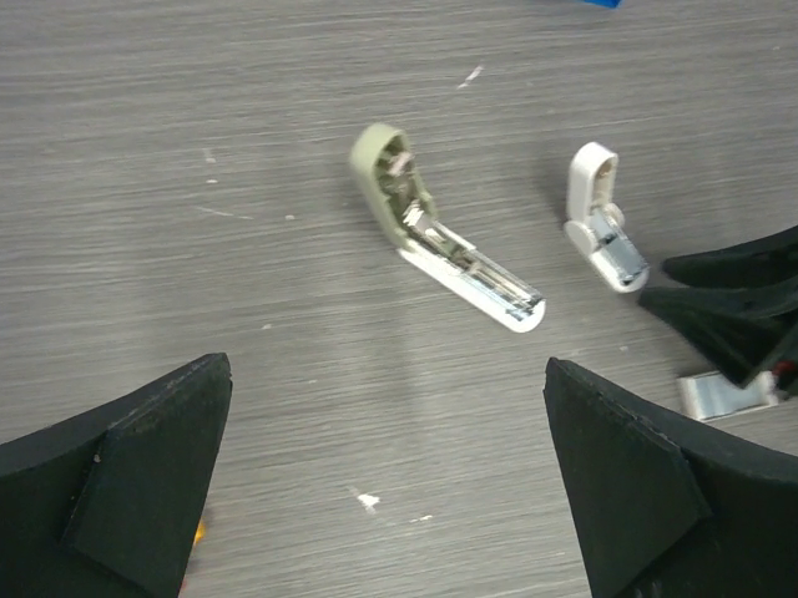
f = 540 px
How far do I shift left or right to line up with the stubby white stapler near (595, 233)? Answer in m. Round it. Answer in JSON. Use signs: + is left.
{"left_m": -0.14}
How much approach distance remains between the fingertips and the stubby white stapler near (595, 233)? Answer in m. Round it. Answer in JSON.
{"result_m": 0.18}
